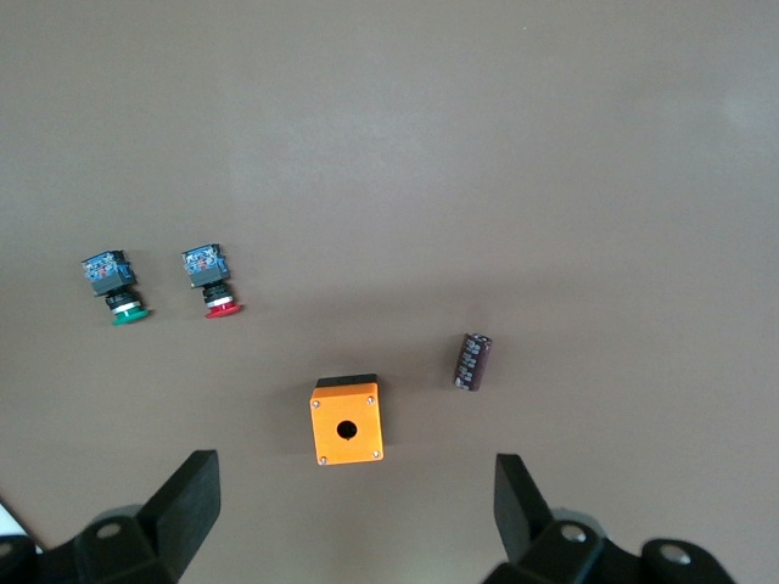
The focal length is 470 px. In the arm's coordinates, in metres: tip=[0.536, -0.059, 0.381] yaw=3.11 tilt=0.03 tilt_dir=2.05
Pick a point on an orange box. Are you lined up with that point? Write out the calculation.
Orange box: at (345, 402)
Where the gripper would land: (374, 297)
Gap right in the image: about -0.033 m
Gap up in the image: about -0.104 m
Image right, in the arm's axes = (cos(yaw), sin(yaw)) = (cos(3.11), sin(3.11)) = (-1.000, 0.032)
Image up, in the arm's axes = (-sin(yaw), cos(yaw)) = (-0.032, -1.000)
Move = gap right * image right + gap up * image up = -0.033 * (-1.000, 0.032) + (-0.104) * (-0.032, -1.000) = (0.036, 0.103) m
New position = tip + move = (0.536, -0.059) + (0.036, 0.103) = (0.572, 0.044) m
Distance to move = sqrt(0.036^2 + 0.103^2) = 0.109 m
Lined up (within 0.02 m)? 0.109 >= 0.02, so no
